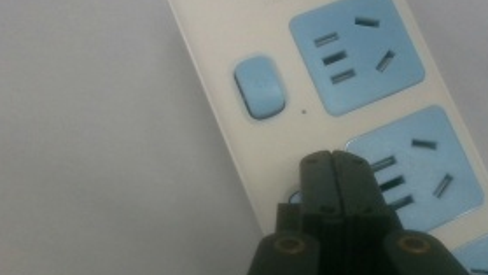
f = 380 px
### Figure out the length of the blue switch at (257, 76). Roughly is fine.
close to 0.02m

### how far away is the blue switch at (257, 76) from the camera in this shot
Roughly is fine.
That's 0.11m.

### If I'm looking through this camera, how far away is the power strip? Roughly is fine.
Roughly 0.12m.

